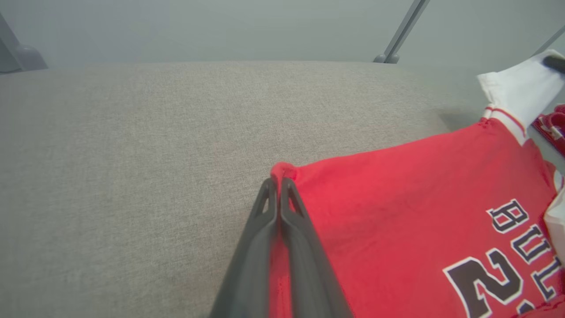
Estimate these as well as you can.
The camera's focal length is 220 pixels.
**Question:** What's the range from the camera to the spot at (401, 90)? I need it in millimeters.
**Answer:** 332mm

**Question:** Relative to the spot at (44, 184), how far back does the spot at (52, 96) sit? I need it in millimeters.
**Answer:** 51mm

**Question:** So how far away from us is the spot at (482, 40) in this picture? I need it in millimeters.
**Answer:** 813mm

